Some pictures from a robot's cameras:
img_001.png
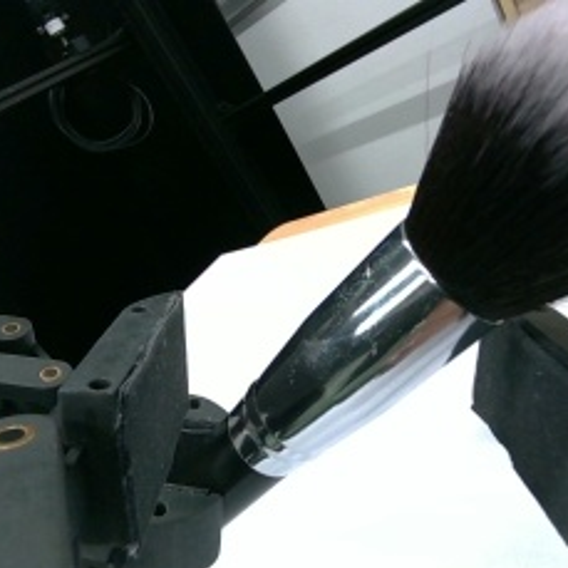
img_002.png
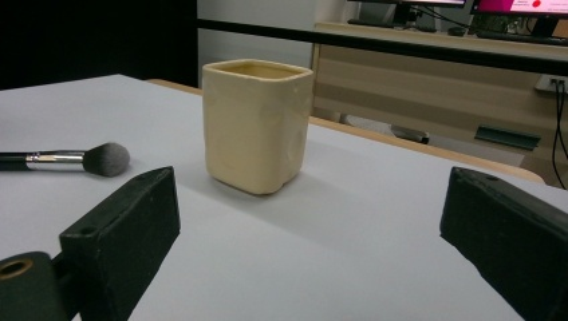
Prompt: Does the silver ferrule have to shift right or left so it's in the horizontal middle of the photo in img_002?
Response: right

